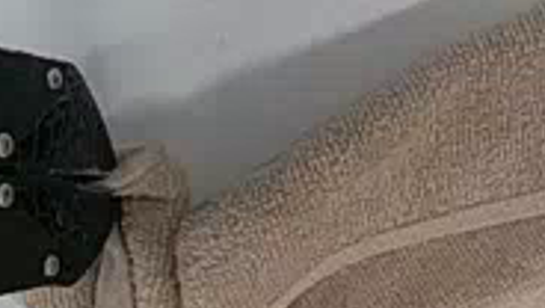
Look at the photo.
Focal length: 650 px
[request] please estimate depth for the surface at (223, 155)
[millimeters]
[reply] 250 millimeters from the camera.
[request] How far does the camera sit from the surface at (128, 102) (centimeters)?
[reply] I'd say 24.2 centimeters.
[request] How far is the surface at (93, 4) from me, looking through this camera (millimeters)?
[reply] That's 231 millimeters.
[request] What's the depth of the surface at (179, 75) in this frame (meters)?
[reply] Roughly 0.239 meters.
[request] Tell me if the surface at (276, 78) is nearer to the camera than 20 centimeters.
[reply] No.
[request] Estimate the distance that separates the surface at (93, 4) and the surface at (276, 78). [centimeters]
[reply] Around 6.9 centimeters, point to point.
